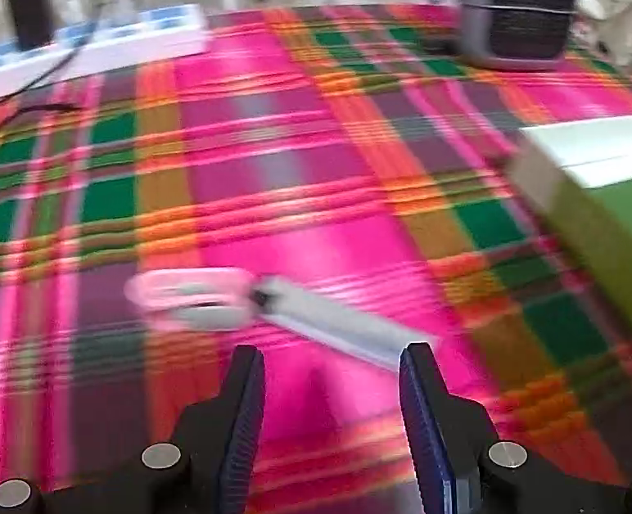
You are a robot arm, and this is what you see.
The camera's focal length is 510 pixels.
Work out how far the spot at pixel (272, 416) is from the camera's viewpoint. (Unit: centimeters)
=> Approx. 17.9 cm
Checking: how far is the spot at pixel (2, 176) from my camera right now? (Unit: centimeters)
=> Approx. 27.6 cm
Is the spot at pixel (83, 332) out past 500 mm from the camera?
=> No
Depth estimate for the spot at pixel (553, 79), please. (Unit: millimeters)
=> Approx. 406 mm
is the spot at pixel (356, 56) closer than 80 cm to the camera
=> Yes
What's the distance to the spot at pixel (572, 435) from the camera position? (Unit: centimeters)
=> Approx. 17.2 cm
